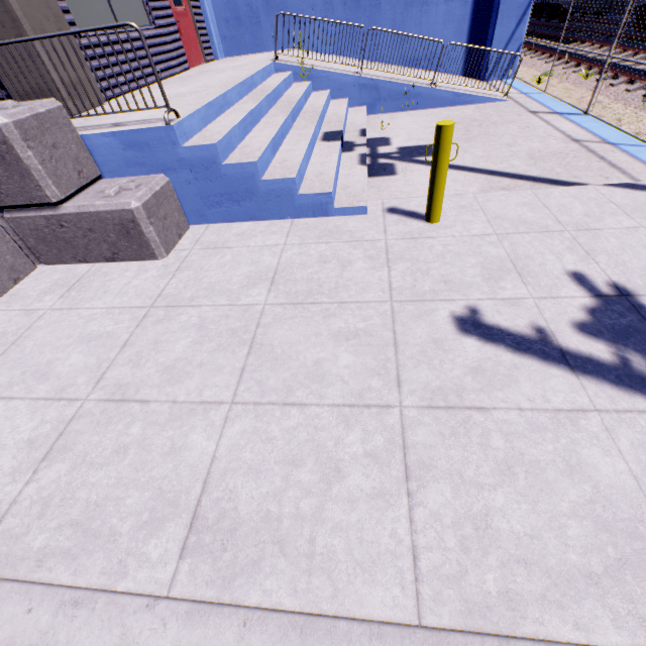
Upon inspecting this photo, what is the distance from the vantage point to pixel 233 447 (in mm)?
2410

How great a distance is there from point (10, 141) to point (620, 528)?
627cm

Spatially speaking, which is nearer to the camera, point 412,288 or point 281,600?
point 281,600

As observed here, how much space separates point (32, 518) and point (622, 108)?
40.2ft

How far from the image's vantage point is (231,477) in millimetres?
2250

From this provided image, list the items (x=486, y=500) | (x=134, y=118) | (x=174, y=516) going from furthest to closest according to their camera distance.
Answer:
(x=134, y=118) → (x=174, y=516) → (x=486, y=500)

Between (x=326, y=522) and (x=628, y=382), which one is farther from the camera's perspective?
(x=628, y=382)

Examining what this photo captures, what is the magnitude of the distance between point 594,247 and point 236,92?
21.6 feet

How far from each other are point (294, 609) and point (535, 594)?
1.25 meters

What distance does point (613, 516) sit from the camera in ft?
6.10

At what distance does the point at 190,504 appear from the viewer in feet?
7.07

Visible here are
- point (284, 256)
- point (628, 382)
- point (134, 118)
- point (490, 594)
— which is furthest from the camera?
point (134, 118)

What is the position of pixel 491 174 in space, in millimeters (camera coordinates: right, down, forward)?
(2931, -2596, 5633)

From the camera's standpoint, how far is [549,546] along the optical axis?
179 centimetres

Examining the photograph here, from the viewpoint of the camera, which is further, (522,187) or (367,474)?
(522,187)

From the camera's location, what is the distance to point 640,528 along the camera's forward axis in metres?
1.80

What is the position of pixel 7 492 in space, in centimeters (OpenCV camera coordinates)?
(-230, 123, 235)

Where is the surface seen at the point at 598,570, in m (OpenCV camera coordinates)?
(1.45, 1.30, 1.70)

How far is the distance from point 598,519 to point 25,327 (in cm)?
548

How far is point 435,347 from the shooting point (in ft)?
9.45

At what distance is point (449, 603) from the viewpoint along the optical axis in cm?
167

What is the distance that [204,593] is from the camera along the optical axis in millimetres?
1810

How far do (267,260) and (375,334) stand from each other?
75.1 inches
